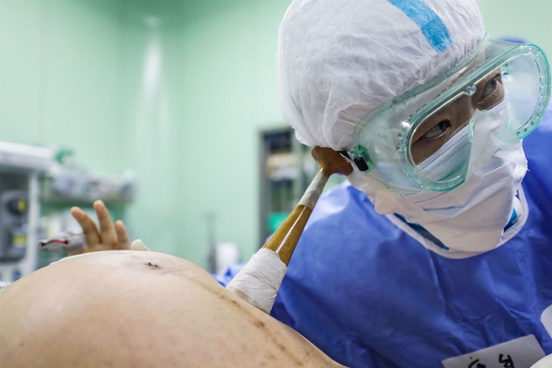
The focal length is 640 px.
Prompt: Tell me how far into the scene the white face mask at pixel x=472, y=197 sits, measured from the camera. Measure in centimetres. Roughly is fine. Answer in JSON.
Response: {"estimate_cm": 55}

Prompt: Would a ruler show the white face mask at pixel x=472, y=197 as wider than 9 centimeters? Answer in JSON.
Response: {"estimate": true}

Prompt: What's the depth of the clear goggle lens at pixel x=454, y=119 in this frame? Measure in centimetres. Roughly is fine. Answer in JSON.
Response: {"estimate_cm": 53}

